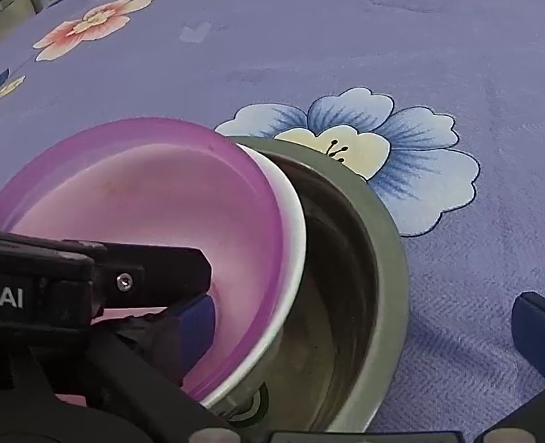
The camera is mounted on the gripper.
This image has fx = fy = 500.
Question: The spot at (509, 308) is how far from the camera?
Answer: I'd estimate 149 millimeters.

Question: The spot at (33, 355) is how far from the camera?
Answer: I'd estimate 83 millimeters.

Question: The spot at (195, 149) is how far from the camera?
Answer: I'd estimate 145 millimeters.

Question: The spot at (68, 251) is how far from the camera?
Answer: I'd estimate 94 millimeters.

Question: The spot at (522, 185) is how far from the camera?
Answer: I'd estimate 184 millimeters.

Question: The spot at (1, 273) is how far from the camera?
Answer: I'd estimate 88 millimeters.

